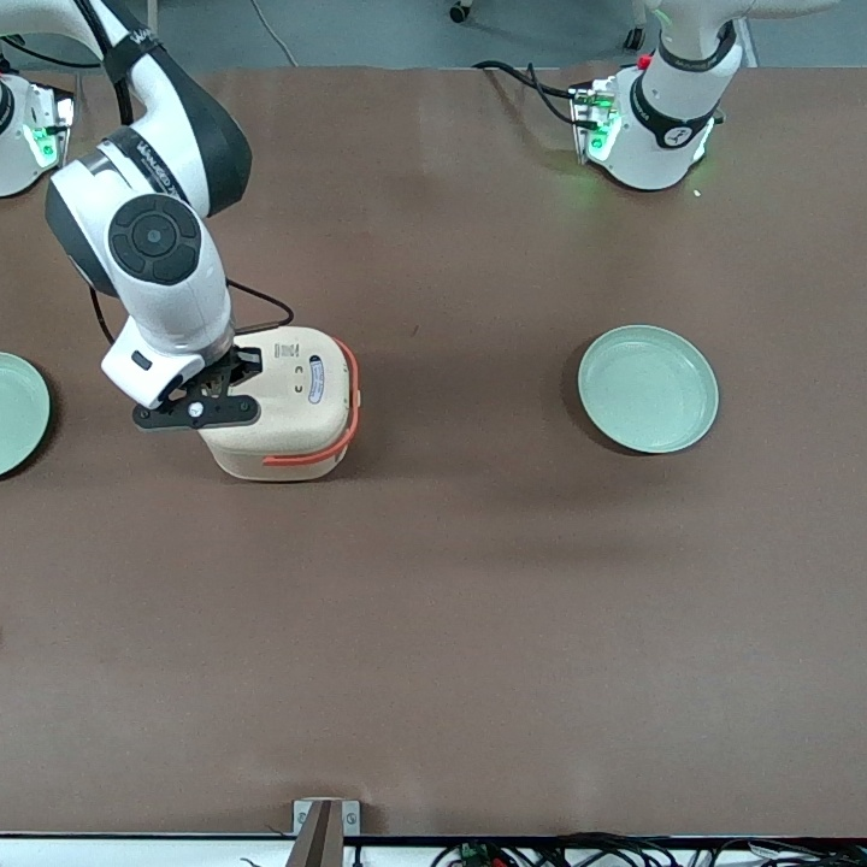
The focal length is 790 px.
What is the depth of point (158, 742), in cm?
100.1
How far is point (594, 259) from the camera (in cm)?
123.8
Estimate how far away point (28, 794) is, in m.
0.981
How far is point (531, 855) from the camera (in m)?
0.951
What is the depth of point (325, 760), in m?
0.980
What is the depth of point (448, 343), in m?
1.187
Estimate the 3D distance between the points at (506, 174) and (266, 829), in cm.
103.2
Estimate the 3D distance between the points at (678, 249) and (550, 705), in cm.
72.3
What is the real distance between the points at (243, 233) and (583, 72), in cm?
64.9
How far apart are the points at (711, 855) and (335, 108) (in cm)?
120.4
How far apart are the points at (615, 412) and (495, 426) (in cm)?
17.4
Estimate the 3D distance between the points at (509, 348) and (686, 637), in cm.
46.3
